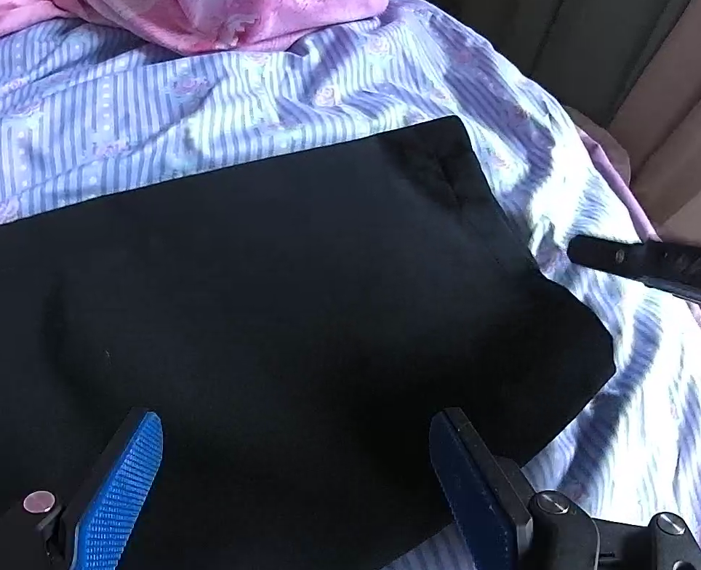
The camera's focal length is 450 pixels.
The distance from the camera to the point at (70, 202) is 18.8 cm.
The distance from the camera to the point at (558, 315) is 22.3 cm.
The distance from the camera to the blue striped floral sheet near (127, 110) is 21.9 cm.
The distance from the camera to the point at (392, 121) is 27.1 cm.
The distance from the camera to the point at (425, 339) is 19.9 cm.
The distance from the camera to the point at (286, 273) is 19.9 cm.
Depth-wise, of the point at (138, 86) and the point at (487, 559), the nearer is the point at (487, 559).
